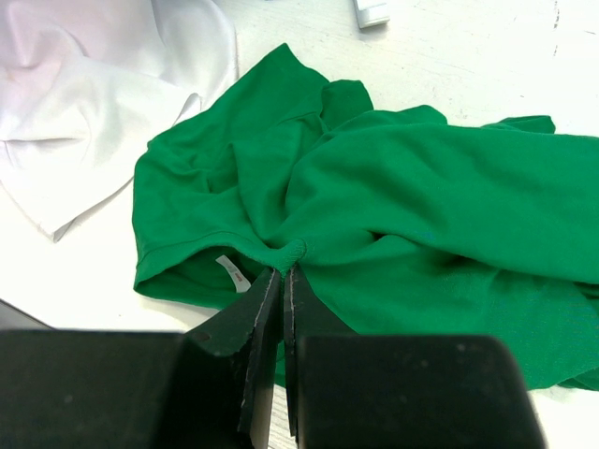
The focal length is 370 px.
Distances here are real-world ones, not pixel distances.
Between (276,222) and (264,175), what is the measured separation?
0.048 meters

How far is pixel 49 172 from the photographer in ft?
1.213

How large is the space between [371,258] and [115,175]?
10.83 inches

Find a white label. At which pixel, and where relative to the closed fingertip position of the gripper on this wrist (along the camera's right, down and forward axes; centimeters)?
(229,271), offset (-4.6, 1.5, 12.6)

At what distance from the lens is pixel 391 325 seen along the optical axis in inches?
9.46

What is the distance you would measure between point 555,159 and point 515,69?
0.141 meters

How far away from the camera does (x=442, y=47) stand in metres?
0.369

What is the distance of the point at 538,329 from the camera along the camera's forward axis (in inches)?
9.84

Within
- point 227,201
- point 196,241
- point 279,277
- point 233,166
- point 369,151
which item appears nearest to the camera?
point 279,277

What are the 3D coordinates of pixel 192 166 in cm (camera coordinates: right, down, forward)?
(-10.1, -5.9, 34.4)

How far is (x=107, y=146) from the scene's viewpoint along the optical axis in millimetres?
364

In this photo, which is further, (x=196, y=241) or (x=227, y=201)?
(x=227, y=201)

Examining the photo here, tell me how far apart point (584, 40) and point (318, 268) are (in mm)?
359

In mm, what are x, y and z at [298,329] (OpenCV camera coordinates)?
(0, 22, 81)

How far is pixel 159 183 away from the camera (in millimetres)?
334

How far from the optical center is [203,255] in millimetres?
282

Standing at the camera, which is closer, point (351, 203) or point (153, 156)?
point (351, 203)

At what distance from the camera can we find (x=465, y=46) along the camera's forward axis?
0.367 metres
